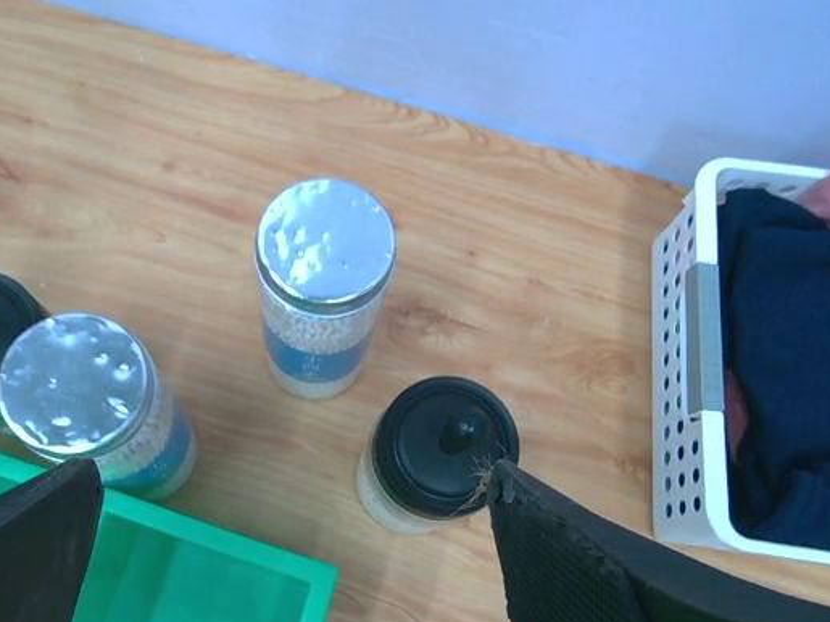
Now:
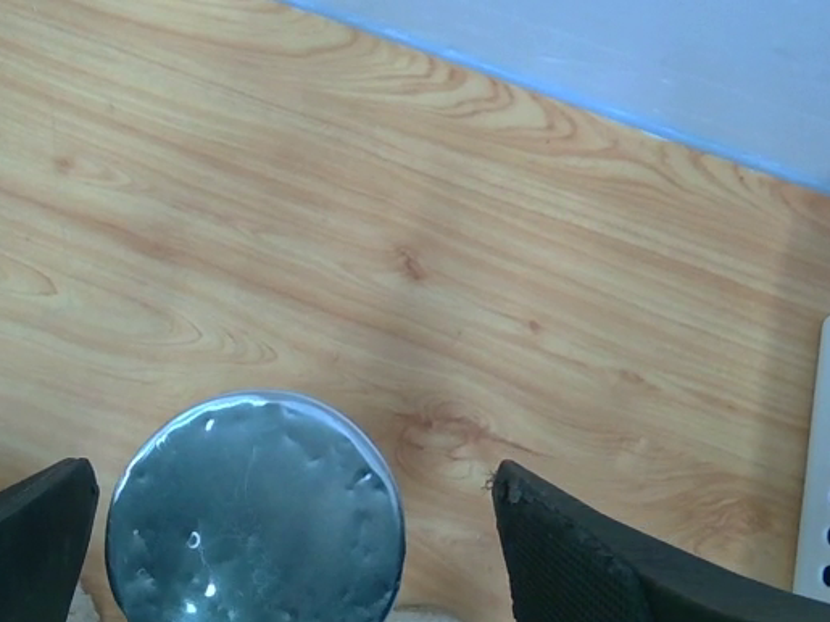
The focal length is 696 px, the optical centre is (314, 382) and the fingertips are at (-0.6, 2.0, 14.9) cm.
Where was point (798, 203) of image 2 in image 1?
[629, 180]
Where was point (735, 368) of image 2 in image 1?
[601, 275]
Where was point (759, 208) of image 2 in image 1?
[605, 183]
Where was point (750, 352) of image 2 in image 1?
[608, 265]
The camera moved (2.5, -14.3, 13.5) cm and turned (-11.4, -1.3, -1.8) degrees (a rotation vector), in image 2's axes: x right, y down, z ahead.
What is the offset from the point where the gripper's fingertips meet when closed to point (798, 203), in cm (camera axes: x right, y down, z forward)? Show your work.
Match in image 1: (629, 180)
Lens distortion: small
Corrected for the turn = (629, 180) rotated by (11.4, 1.3, 1.8) degrees = (684, 27)
Parallax in y = 27 - 203 = -176 px
Pixels from centre = 27 - 382 = -355 px
Depth = (focal length * move down - pixels from centre * move ahead) / parallax = (696 * (-14.3) - (-355) * 13.5) / (-176) = (-9952.8 - (-4792.5)) / (-176) = -5160.3 / (-176) = 29.3 cm
Right of the camera ~ 20.7 cm
Down from the camera ~ -7.6 cm
Offset = (right, down, depth) - fingertips = (20.7, -7.6, 29.3) - (-0.6, 2.0, 14.9) = (21.3, -9.6, 14.4) cm
Between the fingers? no
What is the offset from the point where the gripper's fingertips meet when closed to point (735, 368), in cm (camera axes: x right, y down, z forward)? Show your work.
Match in image 1: (601, 275)
Lens distortion: small
Corrected for the turn = (601, 275) rotated by (11.4, 1.3, 1.8) degrees = (641, 135)
Parallax in y = 135 - 368 = -233 px
Pixels from centre = 135 - 382 = -247 px
Depth = (focal length * move down - pixels from centre * move ahead) / parallax = (696 * (-14.3) - (-247) * 13.5) / (-233) = (-9952.8 - (-3334.5)) / (-233) = -6618.3 / (-233) = 28.4 cm
Right of the camera ~ 17.4 cm
Down from the camera ~ -0.6 cm
Offset = (right, down, depth) - fingertips = (17.4, -0.6, 28.4) - (-0.6, 2.0, 14.9) = (18.0, -2.6, 13.5) cm
Between the fingers? no
